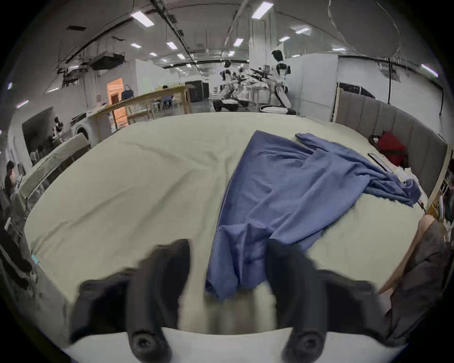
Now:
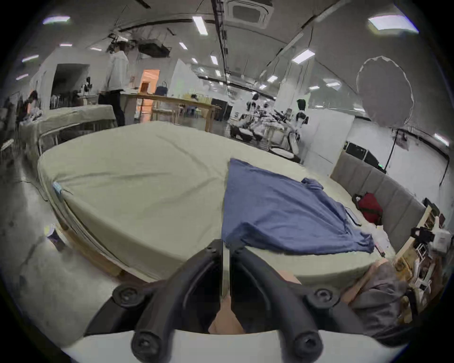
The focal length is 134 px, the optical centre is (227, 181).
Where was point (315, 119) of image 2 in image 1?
[297, 68]
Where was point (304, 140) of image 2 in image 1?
[293, 91]
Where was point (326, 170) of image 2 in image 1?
[326, 115]
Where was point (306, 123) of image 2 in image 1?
[289, 72]
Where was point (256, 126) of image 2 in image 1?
[239, 92]
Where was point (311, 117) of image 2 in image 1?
[292, 66]
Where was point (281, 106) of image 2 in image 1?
[256, 64]
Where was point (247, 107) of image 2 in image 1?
[222, 77]
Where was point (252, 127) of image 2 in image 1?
[235, 95]
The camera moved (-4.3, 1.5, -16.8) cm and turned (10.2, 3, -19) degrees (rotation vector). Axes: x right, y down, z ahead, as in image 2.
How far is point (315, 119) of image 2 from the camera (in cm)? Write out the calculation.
Match in image 1: (297, 68)
Lens distortion: too large to triangulate
Estimated depth: about 291.9 cm
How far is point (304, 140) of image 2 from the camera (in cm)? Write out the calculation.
Match in image 1: (293, 91)
Lens distortion: too large to triangulate
Estimated depth: about 331.3 cm
